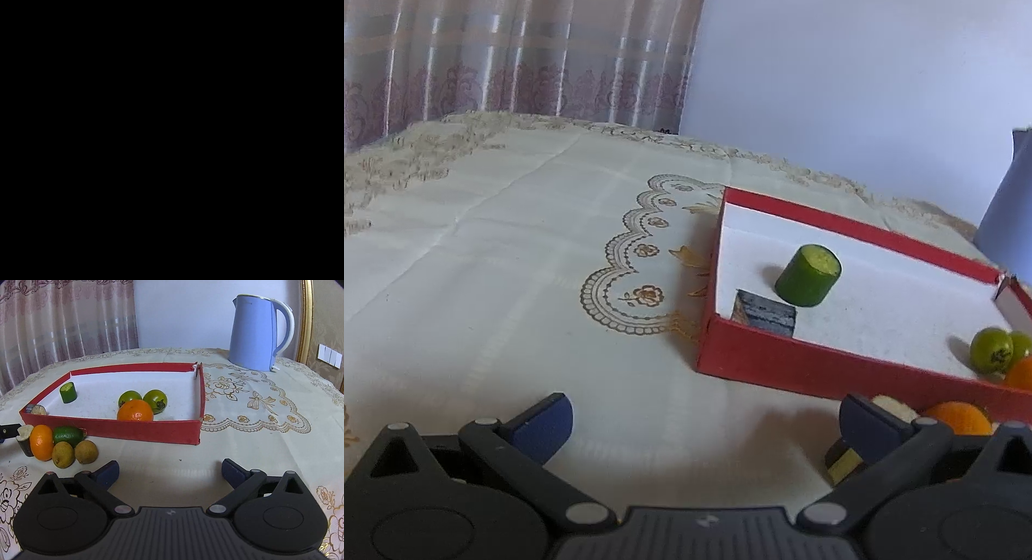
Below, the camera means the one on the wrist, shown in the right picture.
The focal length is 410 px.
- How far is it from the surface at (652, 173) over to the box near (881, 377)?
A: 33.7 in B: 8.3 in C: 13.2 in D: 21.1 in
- C: 13.2 in
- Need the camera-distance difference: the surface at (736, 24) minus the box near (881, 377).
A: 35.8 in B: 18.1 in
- A: 35.8 in
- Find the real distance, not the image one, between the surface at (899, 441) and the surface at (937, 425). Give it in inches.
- 0.5 in
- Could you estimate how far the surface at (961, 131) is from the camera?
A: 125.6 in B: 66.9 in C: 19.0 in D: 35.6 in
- D: 35.6 in
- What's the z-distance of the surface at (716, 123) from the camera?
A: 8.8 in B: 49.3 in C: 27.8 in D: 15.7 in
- B: 49.3 in
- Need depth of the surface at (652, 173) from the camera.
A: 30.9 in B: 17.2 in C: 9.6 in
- B: 17.2 in
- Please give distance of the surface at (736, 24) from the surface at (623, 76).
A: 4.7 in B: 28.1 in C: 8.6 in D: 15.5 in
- D: 15.5 in
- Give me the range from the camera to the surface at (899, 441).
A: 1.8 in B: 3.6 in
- B: 3.6 in
